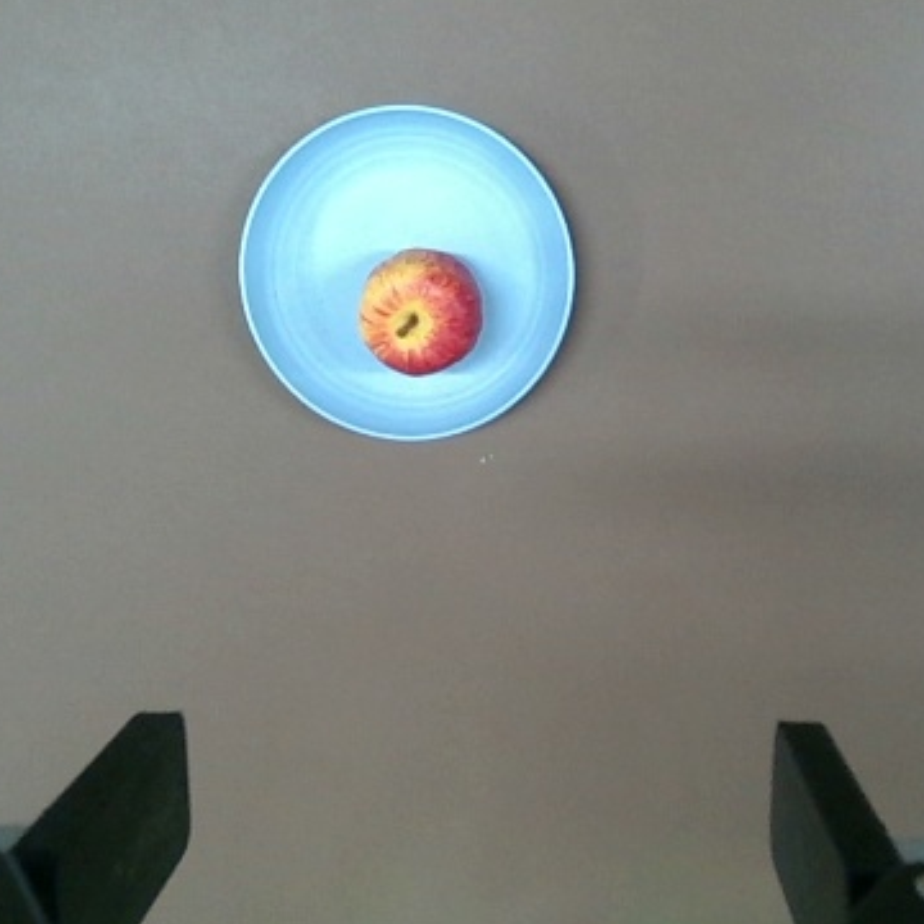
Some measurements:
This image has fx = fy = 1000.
1. Suppose the right arm holds the blue plate at (x=386, y=180) and the left arm holds the apple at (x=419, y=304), each across its width. Which arm has its fingers farther apart, right arm or left arm?
Options: right arm | left arm
right arm
2. With a single light equally far from each, which of the apple or the blue plate at (x=386, y=180) would shade a bigger patch of the surface behind it?
Options: the apple | the blue plate
the blue plate
